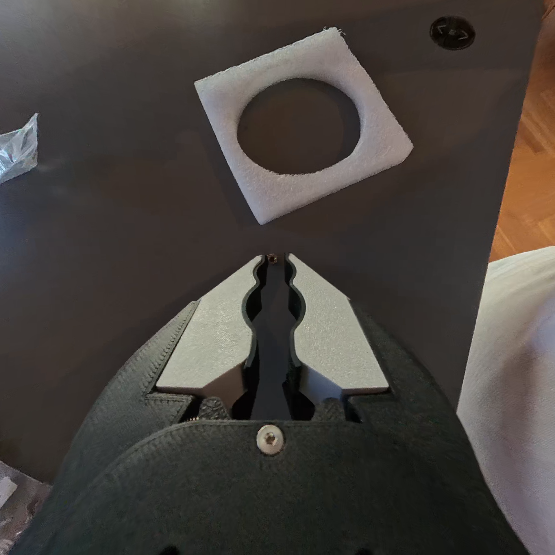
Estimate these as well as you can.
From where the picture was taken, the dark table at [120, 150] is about 17.9 cm away.
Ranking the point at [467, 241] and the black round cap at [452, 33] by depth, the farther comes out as the black round cap at [452, 33].
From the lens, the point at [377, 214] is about 16.1 cm away.
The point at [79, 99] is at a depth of 18.9 cm.
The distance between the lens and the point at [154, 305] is 15.5 cm.
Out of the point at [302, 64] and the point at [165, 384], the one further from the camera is the point at [302, 64].
